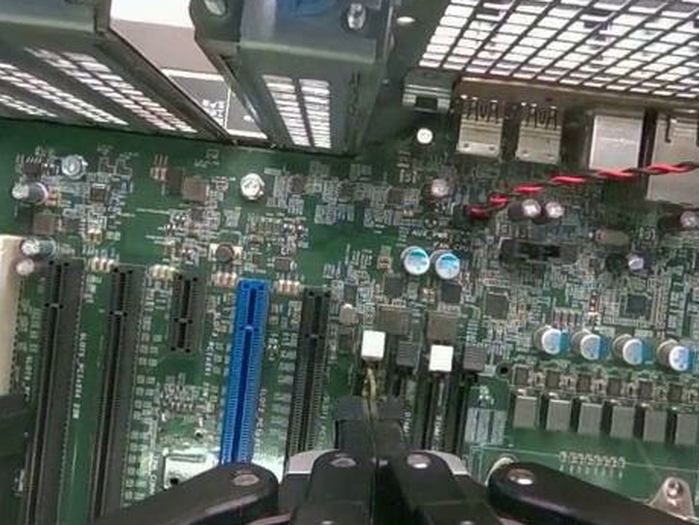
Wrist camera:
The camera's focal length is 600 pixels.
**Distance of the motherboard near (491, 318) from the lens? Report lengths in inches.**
7.8 in.

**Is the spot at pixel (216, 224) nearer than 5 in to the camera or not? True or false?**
False.

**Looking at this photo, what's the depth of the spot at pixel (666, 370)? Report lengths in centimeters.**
19.9 cm.

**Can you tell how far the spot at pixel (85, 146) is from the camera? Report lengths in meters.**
0.192 m.

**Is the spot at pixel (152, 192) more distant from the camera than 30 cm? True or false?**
False.

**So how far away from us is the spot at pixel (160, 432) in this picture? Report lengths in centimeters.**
19.7 cm.

